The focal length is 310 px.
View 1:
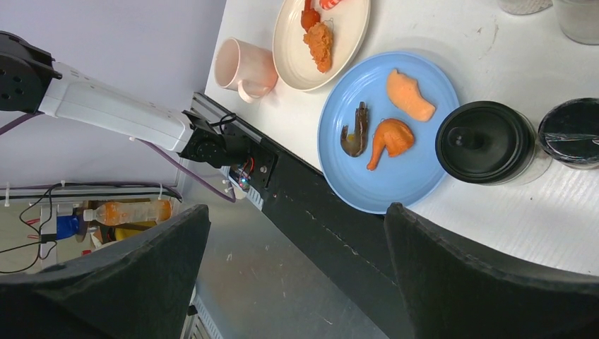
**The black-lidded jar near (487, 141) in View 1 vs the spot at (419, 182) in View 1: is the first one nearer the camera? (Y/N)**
Y

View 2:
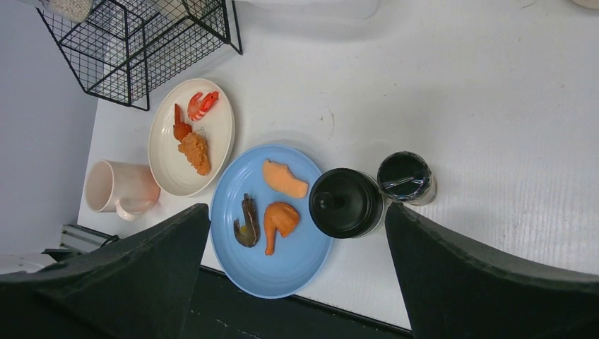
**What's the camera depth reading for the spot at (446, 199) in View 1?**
about 13.5 in

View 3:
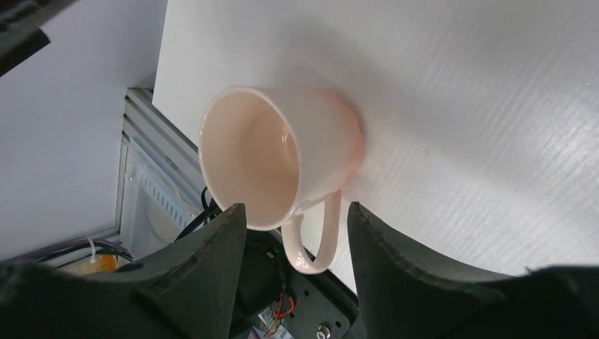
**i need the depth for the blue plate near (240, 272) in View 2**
about 16.8 in

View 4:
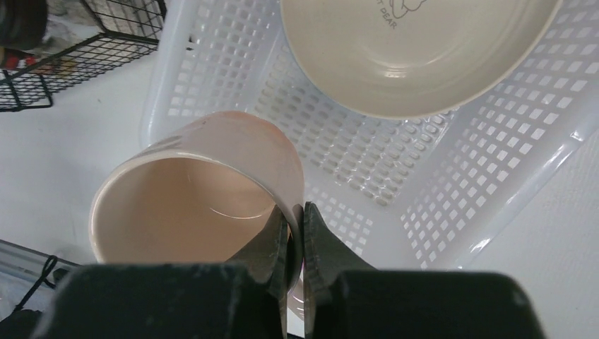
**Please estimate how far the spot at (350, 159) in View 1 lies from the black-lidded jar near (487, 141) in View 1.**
about 8.9 in

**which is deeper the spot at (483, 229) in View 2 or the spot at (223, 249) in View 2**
the spot at (223, 249) in View 2

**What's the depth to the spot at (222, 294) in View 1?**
about 27.9 in

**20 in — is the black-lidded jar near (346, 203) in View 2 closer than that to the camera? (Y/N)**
Y

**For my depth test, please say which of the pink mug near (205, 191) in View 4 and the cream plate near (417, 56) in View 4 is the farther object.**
the cream plate

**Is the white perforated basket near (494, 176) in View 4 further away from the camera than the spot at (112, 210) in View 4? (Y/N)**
Y

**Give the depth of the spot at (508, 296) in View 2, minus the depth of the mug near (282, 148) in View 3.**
-7.8 in

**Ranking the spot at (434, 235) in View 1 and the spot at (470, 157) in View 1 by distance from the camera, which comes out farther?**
the spot at (470, 157) in View 1

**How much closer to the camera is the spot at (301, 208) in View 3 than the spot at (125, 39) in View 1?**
19.7 in

